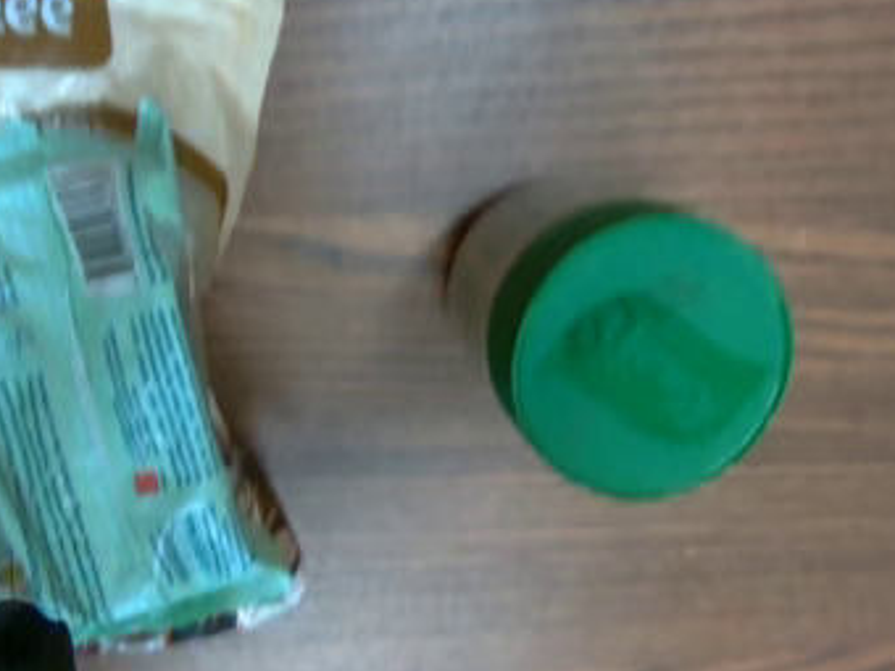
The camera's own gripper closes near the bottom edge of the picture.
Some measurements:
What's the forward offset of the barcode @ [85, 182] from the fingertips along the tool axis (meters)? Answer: 0.108
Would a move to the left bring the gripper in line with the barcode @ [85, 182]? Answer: Yes.
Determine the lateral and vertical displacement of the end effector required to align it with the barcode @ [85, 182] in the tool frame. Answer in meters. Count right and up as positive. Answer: -0.082, 0.025
